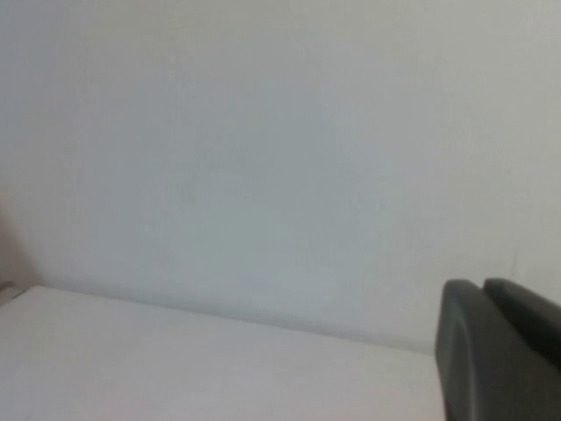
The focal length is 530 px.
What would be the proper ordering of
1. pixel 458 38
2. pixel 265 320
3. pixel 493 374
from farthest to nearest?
pixel 265 320 → pixel 458 38 → pixel 493 374

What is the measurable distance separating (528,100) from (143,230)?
0.56 m

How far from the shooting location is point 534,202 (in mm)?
545

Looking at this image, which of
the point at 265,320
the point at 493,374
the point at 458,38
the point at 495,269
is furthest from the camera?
the point at 265,320

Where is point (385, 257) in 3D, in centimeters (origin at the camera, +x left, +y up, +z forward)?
(-13.8, -5.1, 65.3)

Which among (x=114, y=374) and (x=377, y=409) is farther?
(x=114, y=374)

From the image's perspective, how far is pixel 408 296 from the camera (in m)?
0.67

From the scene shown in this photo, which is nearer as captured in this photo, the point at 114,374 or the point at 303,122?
the point at 303,122

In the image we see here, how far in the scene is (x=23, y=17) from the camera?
717 millimetres

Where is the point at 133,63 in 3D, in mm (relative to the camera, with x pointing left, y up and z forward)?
(177, 194, 675)

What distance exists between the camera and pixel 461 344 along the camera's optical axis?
100 mm

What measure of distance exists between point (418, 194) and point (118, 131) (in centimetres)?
41.5

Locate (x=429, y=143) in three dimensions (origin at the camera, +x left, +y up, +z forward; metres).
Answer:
(-0.165, 0.077, 0.562)

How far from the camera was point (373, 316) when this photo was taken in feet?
2.31

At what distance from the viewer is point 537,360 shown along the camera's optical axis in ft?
0.26

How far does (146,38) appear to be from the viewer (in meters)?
0.65

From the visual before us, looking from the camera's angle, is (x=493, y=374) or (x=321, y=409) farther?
(x=321, y=409)

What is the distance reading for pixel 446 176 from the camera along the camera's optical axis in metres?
0.57

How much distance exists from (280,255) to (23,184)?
470mm

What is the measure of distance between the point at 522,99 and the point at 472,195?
0.11 meters

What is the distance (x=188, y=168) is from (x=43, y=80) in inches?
9.80

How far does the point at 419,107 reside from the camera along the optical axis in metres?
0.55

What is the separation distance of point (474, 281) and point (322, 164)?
222 millimetres
